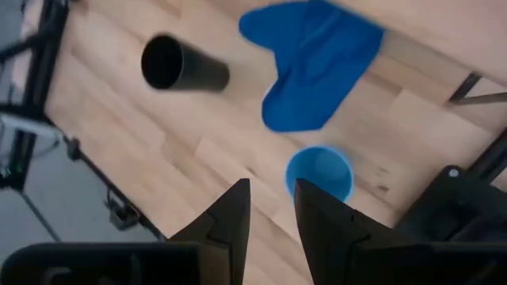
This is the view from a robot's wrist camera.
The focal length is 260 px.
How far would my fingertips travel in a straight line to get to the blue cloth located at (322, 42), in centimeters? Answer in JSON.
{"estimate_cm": 30.4}
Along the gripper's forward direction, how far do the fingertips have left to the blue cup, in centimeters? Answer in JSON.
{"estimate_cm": 25.3}
